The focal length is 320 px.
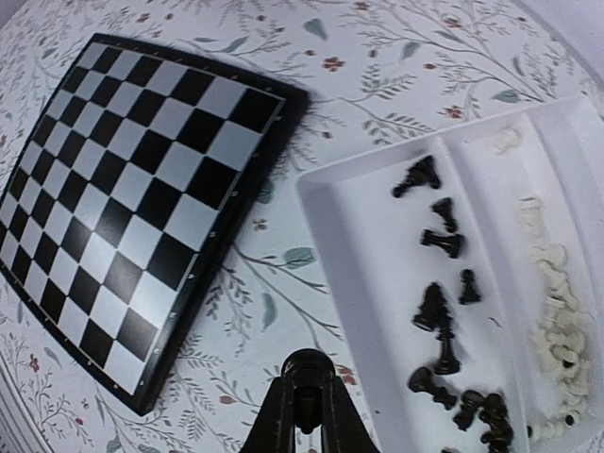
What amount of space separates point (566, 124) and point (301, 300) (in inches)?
11.09

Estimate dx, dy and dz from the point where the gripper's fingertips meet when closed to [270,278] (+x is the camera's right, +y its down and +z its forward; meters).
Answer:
(-0.024, -0.014, 0.128)

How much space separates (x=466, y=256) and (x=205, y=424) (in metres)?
0.231

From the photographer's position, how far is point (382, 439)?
19.2 centimetres

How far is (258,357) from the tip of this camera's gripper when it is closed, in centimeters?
13.1

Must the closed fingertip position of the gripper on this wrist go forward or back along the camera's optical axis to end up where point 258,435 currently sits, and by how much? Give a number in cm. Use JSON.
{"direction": "back", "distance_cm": 3.2}

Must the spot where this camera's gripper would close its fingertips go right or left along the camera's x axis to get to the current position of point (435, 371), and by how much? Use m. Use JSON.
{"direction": "right", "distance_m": 0.089}

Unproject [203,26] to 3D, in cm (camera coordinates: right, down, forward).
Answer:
(-10.0, -19.7, 27.0)

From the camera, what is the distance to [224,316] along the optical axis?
22.0 cm

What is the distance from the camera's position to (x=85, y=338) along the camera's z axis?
0.211 meters

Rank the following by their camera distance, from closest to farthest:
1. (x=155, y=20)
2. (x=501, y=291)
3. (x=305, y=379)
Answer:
(x=305, y=379) < (x=501, y=291) < (x=155, y=20)

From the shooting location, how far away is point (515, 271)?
20.2 cm

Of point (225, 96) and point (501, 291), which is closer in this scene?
point (501, 291)

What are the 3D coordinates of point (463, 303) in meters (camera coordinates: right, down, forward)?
(0.109, 0.054, 0.197)

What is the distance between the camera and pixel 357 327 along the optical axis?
20.8 centimetres

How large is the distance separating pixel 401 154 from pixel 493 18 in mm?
203

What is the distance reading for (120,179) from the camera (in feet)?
0.755

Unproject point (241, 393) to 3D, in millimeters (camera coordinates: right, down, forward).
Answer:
(-45, 123, 210)

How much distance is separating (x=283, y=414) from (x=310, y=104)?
22.2cm

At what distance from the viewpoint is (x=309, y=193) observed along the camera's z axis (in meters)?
0.228

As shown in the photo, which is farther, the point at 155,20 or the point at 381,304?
the point at 155,20

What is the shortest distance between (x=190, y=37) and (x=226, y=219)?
0.199 metres

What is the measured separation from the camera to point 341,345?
20.8cm

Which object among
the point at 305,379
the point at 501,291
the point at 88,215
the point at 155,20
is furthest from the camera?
the point at 155,20

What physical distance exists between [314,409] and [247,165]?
0.578ft

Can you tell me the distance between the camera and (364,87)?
0.239 meters

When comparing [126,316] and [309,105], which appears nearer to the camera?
[126,316]
